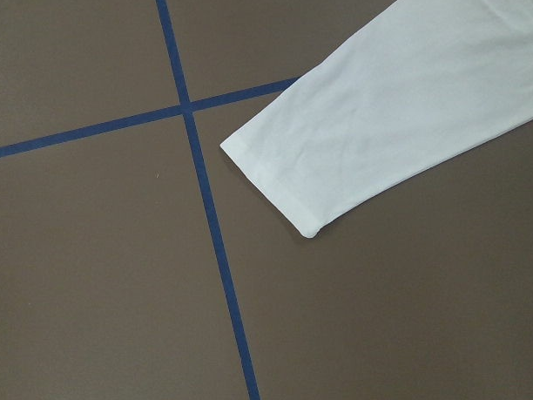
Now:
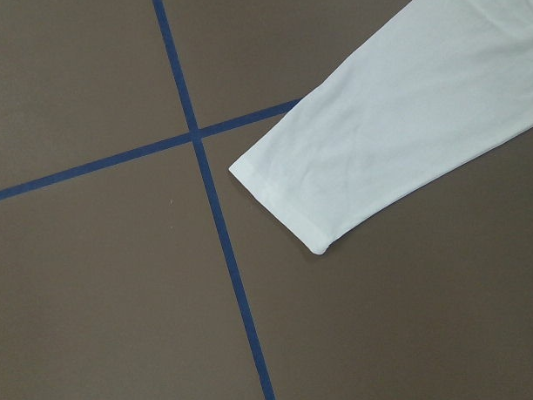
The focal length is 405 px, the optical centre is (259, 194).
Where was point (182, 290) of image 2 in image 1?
[164, 269]
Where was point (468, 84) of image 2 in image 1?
[469, 73]
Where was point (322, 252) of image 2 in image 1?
[313, 235]
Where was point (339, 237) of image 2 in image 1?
[330, 221]
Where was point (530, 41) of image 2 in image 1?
[531, 35]
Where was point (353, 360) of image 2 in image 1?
[338, 348]
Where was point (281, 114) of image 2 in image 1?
[277, 92]
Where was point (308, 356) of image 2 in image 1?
[293, 343]
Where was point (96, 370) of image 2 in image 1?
[67, 350]
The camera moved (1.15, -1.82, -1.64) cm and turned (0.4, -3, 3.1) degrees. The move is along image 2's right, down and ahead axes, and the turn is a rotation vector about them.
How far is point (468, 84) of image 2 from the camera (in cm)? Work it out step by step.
Same point in image 1: (469, 73)
Lens distortion: small
With the camera's turn undone = (469, 73) rotated by (-0.4, 3, -3.1) degrees = (489, 61)
Parallax in y = 61 − 84 = -23 px
Pixels from centre = 61 − 194 = -133 px
Depth = (focal length × move down − pixels from centre × move ahead) ÷ parallax = (405 × (-1.82) − (-133) × (-1.64)) ÷ (-23) = (-737.1 − 218.12) ÷ (-23) = -955.22 ÷ (-23) = 41.5 cm
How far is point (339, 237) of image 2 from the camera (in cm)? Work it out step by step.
Same point in image 1: (330, 221)
Lens distortion: small
With the camera's turn undone = (330, 221) rotated by (-0.4, 3, -3.1) degrees = (354, 220)
Parallax in y = 220 − 237 = -17 px
Pixels from centre = 220 − 194 = 26 px
Depth = (focal length × move down − pixels from centre × move ahead) ÷ parallax = (405 × (-1.82) − 26 × (-1.64)) ÷ (-17) = (-737.1 − (-42.64)) ÷ (-17) = -694.46 ÷ (-17) = 40.9 cm
